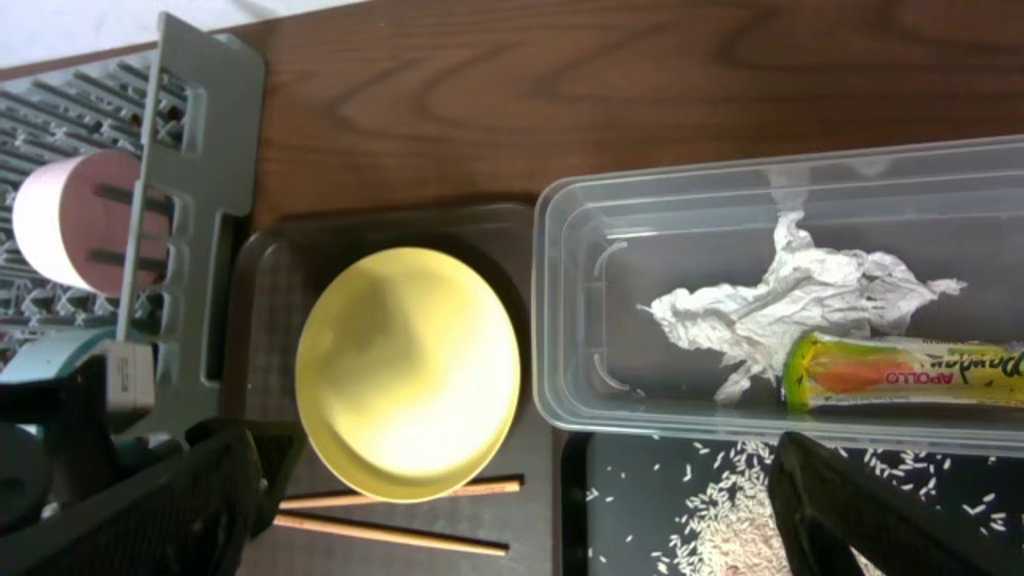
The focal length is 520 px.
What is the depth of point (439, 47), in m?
0.440
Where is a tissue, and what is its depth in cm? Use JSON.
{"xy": [840, 293], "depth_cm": 29.6}
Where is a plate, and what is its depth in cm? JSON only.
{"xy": [407, 360], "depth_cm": 40.4}
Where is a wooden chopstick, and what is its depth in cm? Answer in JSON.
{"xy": [336, 527], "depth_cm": 40.1}
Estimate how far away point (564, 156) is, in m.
0.392
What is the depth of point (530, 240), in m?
0.388
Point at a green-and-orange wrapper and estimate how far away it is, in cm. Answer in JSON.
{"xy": [844, 370], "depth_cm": 28.7}
